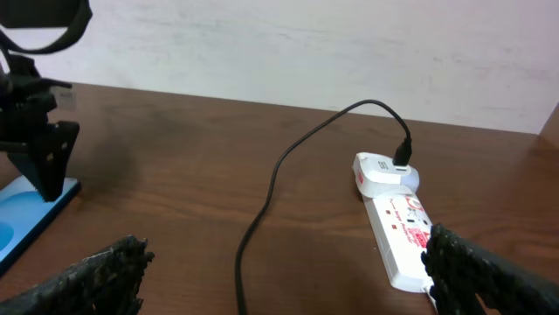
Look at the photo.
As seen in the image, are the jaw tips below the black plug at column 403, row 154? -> yes
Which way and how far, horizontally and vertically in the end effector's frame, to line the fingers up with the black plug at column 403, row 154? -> right 6.4in, down 3.1in
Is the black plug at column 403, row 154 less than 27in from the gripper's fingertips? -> yes
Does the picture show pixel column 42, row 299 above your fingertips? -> no
